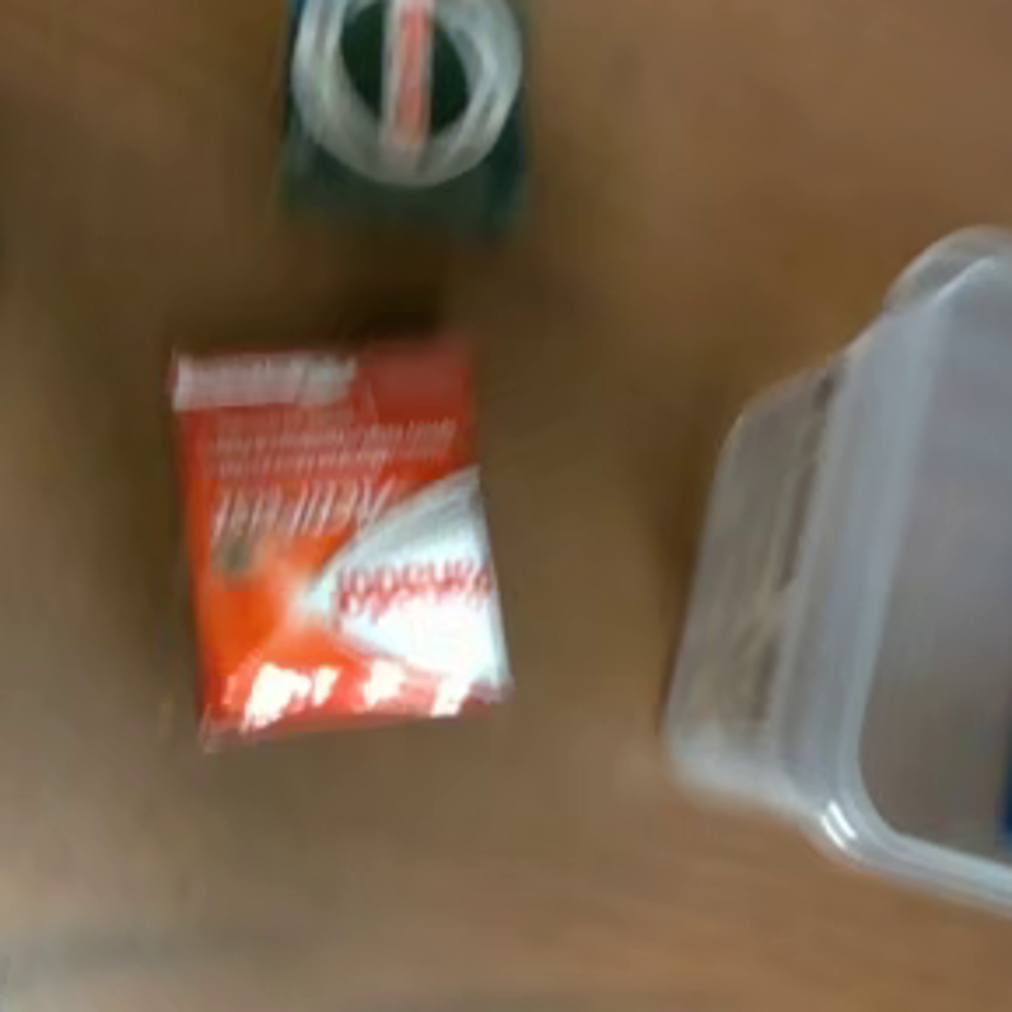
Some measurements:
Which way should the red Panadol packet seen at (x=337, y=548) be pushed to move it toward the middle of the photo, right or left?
right

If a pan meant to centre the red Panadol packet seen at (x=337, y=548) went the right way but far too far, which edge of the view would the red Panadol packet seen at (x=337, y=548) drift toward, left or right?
right

